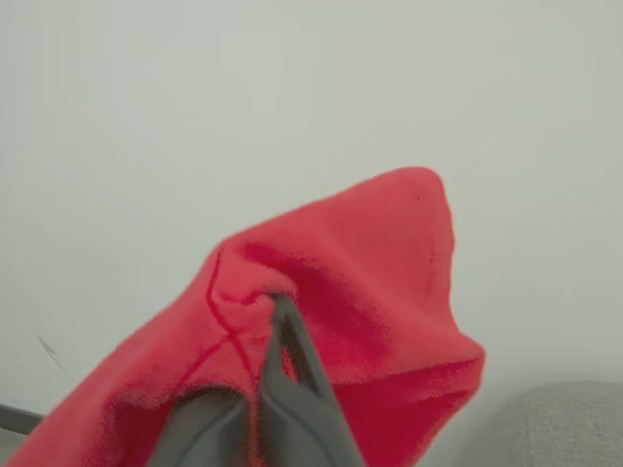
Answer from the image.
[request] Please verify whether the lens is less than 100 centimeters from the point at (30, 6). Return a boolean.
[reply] true
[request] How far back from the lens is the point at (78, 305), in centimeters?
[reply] approx. 65.1 centimeters
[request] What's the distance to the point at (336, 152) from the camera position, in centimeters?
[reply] approx. 51.1 centimeters
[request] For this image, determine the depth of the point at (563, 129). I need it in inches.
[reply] approx. 18.4 inches
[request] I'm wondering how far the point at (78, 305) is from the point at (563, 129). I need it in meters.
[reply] approx. 0.528 meters
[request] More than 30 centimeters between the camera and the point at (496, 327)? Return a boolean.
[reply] true
